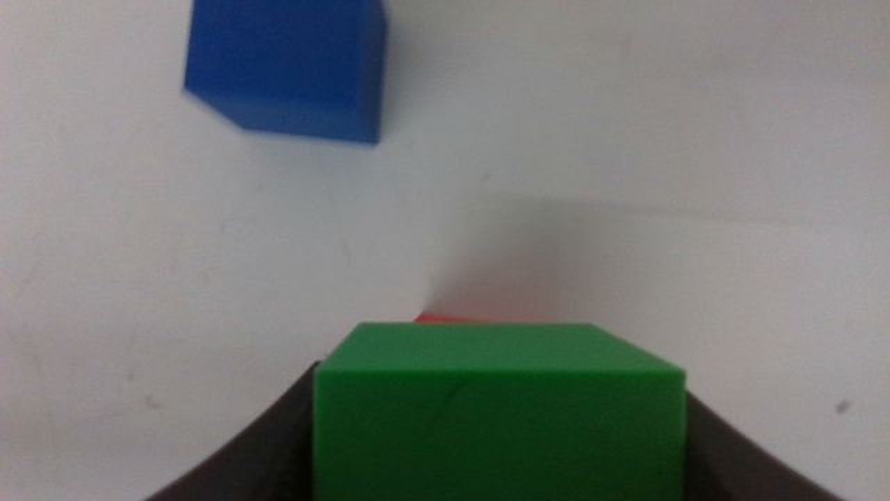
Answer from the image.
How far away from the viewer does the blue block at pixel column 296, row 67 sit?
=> approx. 7.0 inches
